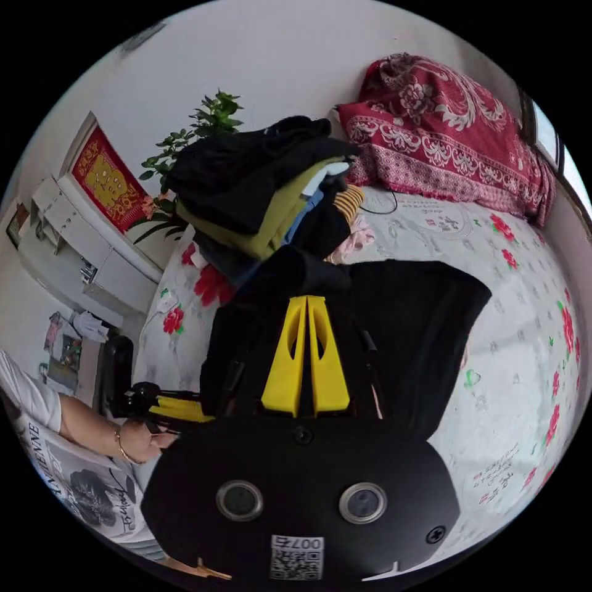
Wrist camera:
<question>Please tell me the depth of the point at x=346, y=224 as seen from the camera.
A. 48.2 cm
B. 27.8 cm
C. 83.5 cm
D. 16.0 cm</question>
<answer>B</answer>
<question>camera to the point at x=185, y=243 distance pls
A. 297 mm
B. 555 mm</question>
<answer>B</answer>
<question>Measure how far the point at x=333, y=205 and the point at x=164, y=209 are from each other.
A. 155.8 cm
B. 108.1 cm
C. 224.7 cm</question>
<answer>B</answer>
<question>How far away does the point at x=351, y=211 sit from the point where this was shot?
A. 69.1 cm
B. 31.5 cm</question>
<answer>B</answer>
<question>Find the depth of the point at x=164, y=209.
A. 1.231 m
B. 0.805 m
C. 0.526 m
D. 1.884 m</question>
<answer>B</answer>
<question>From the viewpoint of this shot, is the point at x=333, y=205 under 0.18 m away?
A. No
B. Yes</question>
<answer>A</answer>
